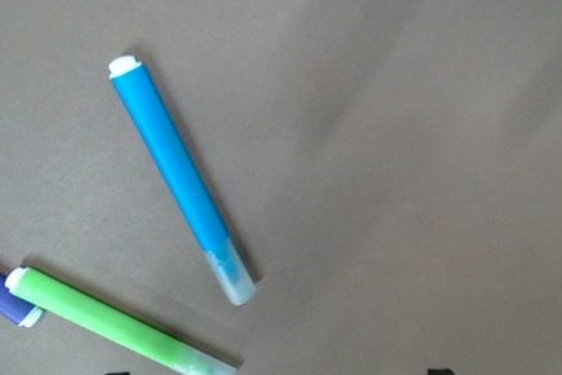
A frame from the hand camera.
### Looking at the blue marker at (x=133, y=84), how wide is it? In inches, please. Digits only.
0.6

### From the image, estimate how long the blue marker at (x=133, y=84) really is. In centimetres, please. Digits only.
13.7

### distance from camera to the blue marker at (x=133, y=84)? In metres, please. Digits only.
0.216

